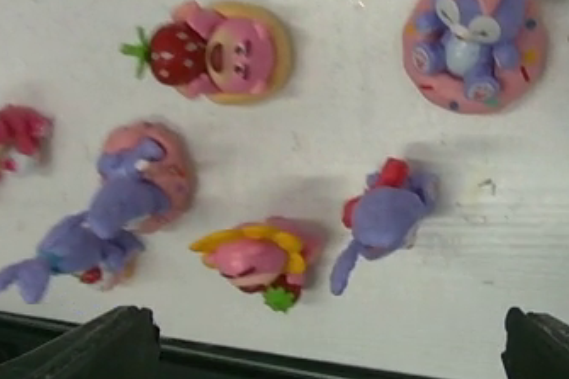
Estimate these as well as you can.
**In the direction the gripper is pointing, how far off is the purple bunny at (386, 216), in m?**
0.083 meters forward.

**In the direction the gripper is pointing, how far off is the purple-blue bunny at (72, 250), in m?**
0.135 meters forward.

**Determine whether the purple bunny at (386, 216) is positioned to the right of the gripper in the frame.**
yes

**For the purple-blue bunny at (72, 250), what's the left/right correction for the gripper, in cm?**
Best guess: 14.2 centimeters to the left.

